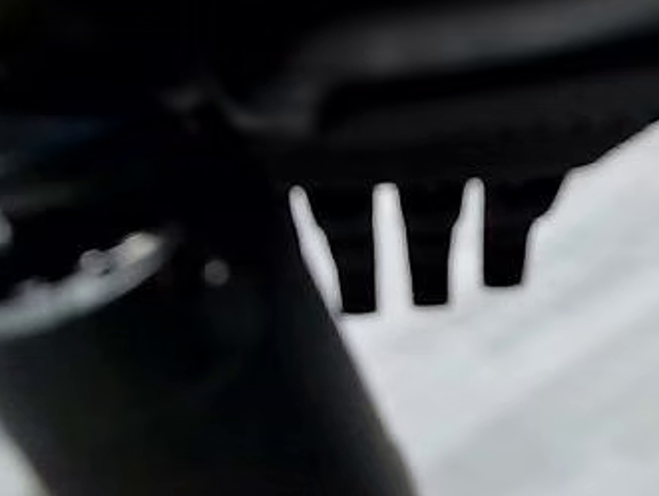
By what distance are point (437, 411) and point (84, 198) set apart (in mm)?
753

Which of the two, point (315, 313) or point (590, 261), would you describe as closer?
point (315, 313)

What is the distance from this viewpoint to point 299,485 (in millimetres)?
82

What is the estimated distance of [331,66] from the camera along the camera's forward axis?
0.07 metres

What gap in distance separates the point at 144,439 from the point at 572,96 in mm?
65

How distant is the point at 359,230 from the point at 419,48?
0.06m

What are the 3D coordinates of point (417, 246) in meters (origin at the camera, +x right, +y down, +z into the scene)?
(0.019, 0.000, 0.127)

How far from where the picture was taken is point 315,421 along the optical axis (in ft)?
0.27

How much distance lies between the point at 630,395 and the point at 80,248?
2.330 ft

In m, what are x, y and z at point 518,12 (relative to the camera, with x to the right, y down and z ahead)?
(0.020, -0.025, 0.063)

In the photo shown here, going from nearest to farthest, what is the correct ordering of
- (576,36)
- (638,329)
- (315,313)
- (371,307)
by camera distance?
1. (576,36)
2. (315,313)
3. (371,307)
4. (638,329)

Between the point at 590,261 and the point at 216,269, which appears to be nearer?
the point at 216,269

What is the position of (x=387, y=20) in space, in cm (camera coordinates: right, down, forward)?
(0.6, -2.4, 6.5)

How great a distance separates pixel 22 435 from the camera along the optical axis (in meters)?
0.08

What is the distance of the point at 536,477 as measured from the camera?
2.102 feet

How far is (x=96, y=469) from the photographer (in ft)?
0.26

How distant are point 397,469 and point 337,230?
0.152 ft

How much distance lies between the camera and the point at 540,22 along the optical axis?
0.206 feet

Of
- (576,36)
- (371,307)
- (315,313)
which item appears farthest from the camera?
(371,307)

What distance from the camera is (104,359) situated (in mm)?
74

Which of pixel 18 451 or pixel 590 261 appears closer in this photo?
pixel 18 451

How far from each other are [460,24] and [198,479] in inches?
2.49

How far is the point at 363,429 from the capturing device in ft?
0.29
